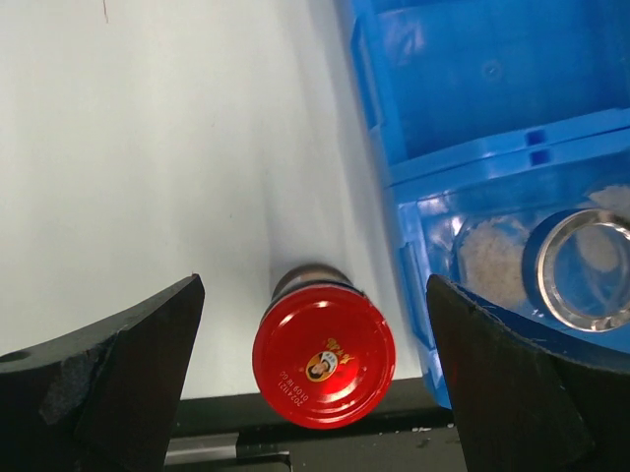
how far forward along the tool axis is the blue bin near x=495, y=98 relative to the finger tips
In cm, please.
20.2cm
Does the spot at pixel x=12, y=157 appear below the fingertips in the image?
No
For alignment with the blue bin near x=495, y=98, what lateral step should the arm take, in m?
Right by 0.146m
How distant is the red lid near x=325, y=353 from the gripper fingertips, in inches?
1.6in
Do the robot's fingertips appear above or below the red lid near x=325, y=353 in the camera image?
Above
